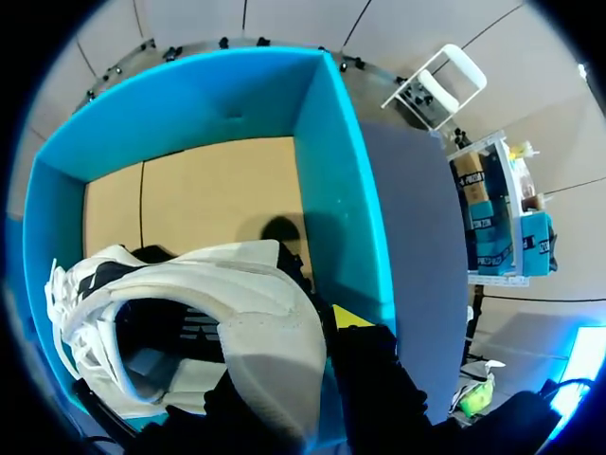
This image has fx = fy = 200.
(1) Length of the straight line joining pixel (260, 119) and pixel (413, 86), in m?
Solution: Straight line: 2.048 m.
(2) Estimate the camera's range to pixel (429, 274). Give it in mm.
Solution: I'd estimate 285 mm.
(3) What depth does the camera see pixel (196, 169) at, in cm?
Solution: Maybe 20.2 cm.
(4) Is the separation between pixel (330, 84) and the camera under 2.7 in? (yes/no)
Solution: no
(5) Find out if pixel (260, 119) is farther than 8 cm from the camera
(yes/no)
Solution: yes
